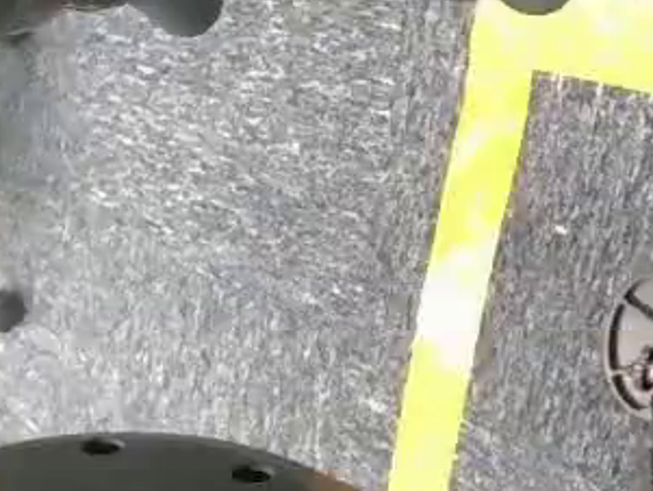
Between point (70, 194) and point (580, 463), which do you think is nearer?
point (580, 463)

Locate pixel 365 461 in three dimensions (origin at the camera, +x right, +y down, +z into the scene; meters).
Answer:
(0.034, 0.187, 0.799)

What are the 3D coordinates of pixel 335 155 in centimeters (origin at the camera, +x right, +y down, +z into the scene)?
(0.8, -7.5, 77.8)

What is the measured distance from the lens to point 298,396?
847 mm

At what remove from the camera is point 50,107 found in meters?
1.064

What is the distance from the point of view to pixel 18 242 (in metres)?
1.148

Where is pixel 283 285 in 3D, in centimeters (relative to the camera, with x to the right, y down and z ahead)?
(-3.9, 3.7, 84.1)

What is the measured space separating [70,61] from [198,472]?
92.2cm

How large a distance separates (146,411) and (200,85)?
0.361m

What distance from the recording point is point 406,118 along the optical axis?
72.0cm

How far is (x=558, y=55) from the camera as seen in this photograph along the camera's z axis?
2.018ft

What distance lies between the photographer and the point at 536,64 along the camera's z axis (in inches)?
24.75

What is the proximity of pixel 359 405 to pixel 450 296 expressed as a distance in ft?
0.481

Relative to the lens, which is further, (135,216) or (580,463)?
(135,216)

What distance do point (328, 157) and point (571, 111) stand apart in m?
0.234

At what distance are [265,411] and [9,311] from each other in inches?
17.45

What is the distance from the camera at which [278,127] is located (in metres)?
0.820

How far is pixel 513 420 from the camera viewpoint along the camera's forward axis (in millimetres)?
682

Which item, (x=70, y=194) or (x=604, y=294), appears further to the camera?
(x=70, y=194)

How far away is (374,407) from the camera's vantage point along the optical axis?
2.570 ft

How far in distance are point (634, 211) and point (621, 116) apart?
6.1 centimetres
